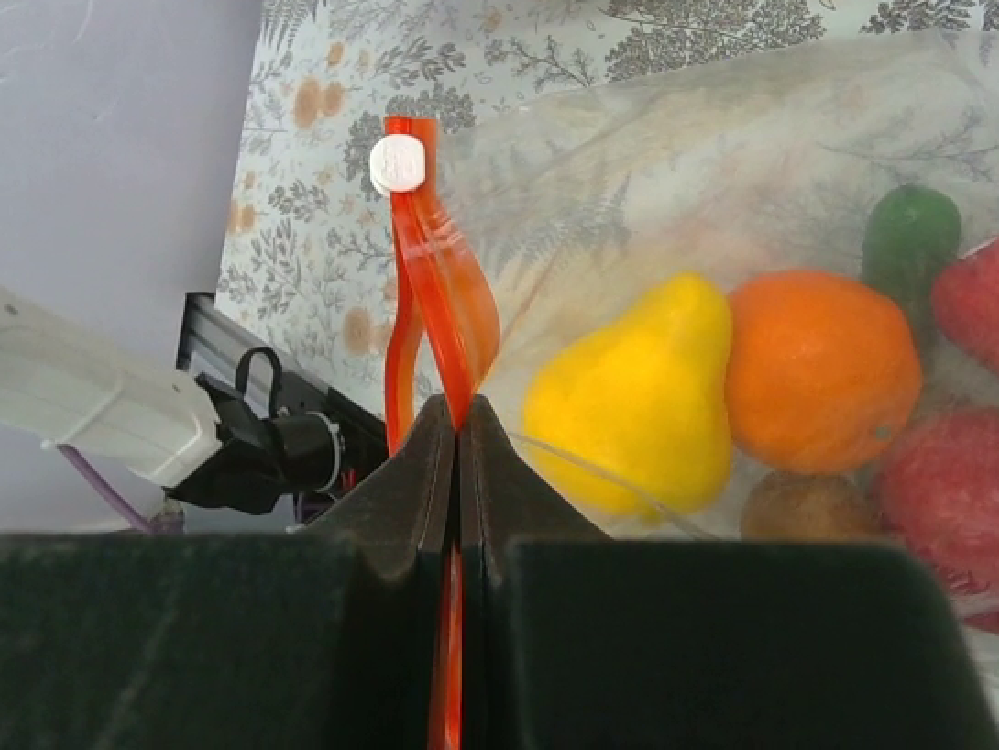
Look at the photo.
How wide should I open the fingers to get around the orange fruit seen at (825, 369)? About 2.6 inches.
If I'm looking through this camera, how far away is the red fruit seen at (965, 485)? About 9.3 inches.
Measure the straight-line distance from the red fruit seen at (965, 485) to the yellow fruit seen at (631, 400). About 4.5 inches.
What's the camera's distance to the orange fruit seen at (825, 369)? About 9.3 inches.
